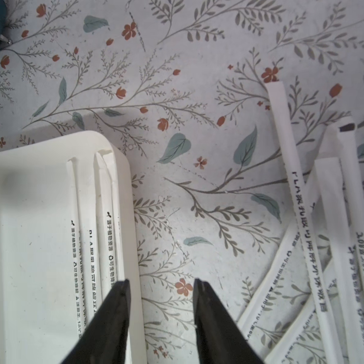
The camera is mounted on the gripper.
The gap from the gripper tips to the floral-print table cover at (x=187, y=95) is around 16 cm.
